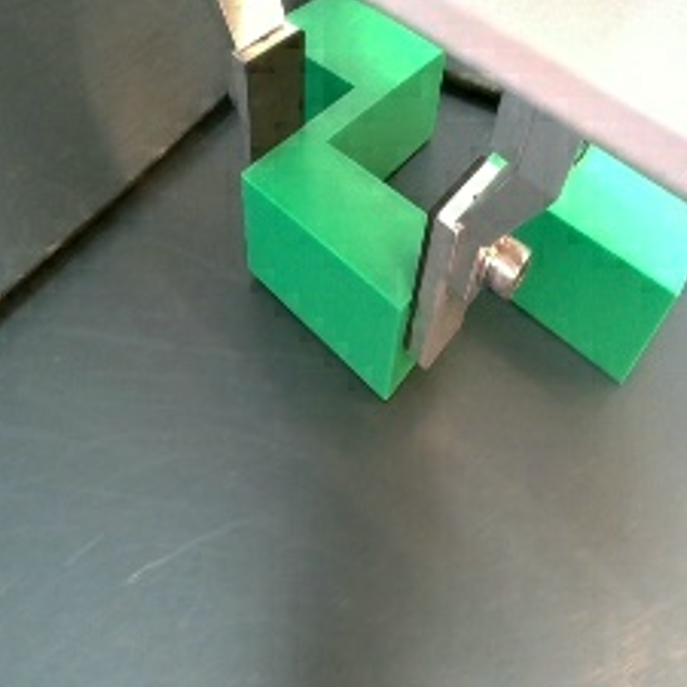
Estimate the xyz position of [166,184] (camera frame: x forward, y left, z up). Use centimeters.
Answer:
(19.1, 7.2, 4.9)

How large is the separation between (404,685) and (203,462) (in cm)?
6.6

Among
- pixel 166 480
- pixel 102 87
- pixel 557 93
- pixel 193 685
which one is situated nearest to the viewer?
pixel 557 93

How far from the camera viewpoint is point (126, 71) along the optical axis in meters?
0.18

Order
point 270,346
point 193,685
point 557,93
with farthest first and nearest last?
1. point 270,346
2. point 193,685
3. point 557,93

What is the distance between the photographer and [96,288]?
16.1 centimetres

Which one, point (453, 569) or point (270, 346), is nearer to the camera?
point (453, 569)

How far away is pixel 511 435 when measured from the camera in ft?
0.46

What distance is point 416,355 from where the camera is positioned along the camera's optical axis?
0.453ft

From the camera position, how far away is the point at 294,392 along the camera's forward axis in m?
0.14

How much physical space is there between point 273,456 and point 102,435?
50mm

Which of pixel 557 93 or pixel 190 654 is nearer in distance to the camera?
pixel 557 93

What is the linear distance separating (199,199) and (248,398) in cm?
7.7

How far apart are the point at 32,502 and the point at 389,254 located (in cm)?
11.0

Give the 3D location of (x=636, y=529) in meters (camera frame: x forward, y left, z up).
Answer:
(0.128, -0.076, -0.037)

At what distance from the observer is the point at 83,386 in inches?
5.53

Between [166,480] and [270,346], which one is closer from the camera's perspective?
[166,480]

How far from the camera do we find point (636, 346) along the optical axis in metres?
0.15

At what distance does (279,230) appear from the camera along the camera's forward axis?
15.1 cm

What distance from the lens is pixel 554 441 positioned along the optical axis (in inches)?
5.53

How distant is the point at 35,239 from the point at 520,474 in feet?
0.54

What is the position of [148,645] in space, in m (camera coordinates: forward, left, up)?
(0.107, 0.045, -0.052)

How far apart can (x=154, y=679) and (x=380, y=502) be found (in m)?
0.06
